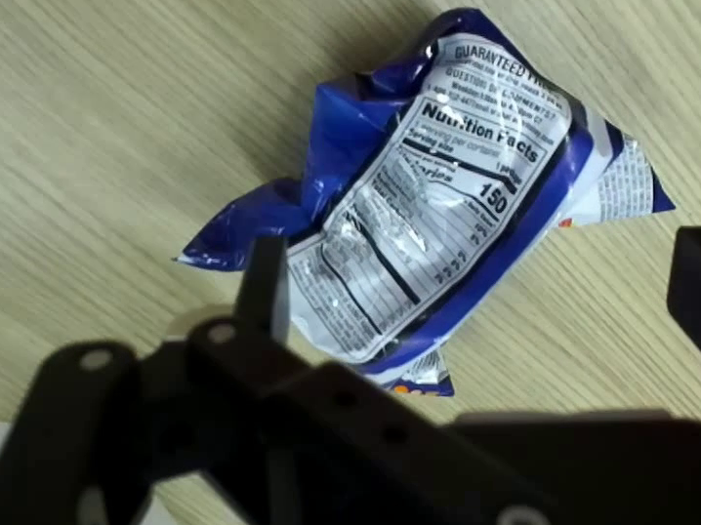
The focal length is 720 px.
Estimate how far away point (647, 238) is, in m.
0.30
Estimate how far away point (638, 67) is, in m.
0.28
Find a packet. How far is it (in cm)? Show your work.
Location: (463, 158)
Edges: (323, 351), (550, 82)
Size in the image = sqrt((550 - 323)^2 + (351 - 82)^2) = 352 px
Actual size ≈ 11.1 cm
Depth = focal length * actual size / size in the image = 720 * 11.1 / 352 = 22.7 cm
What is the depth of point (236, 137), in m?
0.26
